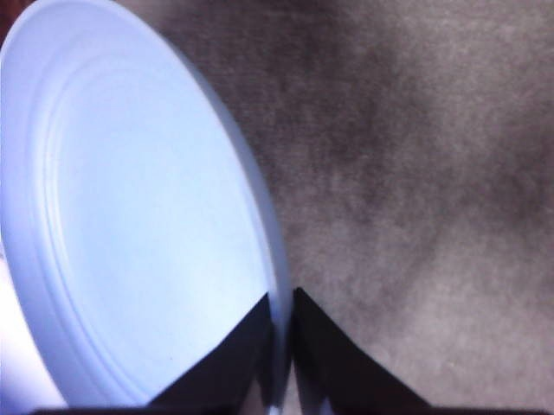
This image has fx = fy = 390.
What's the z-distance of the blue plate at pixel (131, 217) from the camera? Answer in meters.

about 0.178 meters

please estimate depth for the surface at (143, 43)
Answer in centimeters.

about 13.4 centimeters

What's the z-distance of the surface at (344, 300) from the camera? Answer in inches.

about 6.8 inches

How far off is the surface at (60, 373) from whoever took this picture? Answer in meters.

about 0.206 meters

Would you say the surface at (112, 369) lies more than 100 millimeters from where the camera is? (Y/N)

Y

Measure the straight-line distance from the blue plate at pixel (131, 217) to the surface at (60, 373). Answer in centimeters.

about 10.0 centimeters

